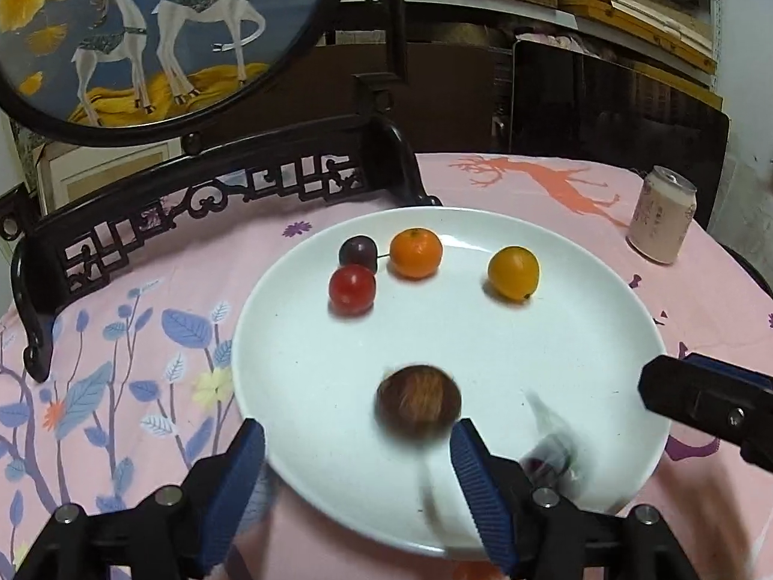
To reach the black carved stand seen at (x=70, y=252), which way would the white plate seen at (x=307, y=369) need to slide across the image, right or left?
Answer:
left
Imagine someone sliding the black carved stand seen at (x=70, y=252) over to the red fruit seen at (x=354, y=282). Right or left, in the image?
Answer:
right
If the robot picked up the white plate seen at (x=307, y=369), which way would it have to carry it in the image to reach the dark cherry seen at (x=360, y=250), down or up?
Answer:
up
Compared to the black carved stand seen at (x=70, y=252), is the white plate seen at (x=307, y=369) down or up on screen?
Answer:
down
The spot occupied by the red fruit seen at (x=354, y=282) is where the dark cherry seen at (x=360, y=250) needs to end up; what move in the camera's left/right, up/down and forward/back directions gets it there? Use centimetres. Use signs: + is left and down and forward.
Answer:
(+0.4, +2.5, -2.1)
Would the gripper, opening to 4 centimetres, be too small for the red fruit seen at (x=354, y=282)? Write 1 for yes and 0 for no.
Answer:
0
